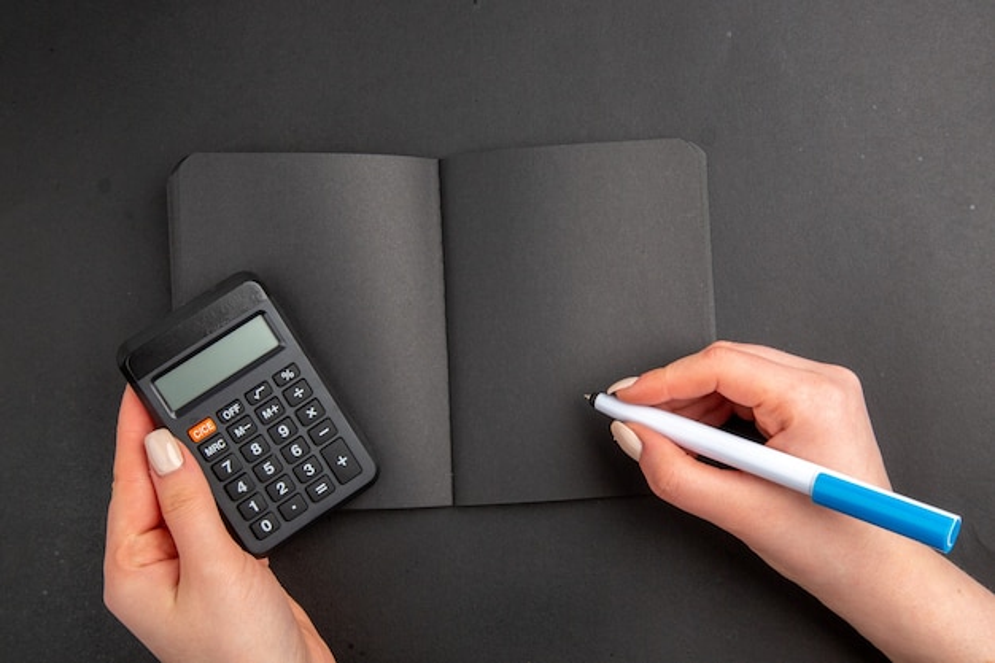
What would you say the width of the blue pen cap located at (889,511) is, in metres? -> about 0.012 m
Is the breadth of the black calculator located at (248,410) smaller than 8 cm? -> yes
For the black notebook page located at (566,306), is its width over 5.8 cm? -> yes
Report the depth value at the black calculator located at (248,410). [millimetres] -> about 537 mm
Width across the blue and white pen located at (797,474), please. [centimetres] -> about 1.1 cm
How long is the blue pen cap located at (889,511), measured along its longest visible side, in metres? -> about 0.054 m
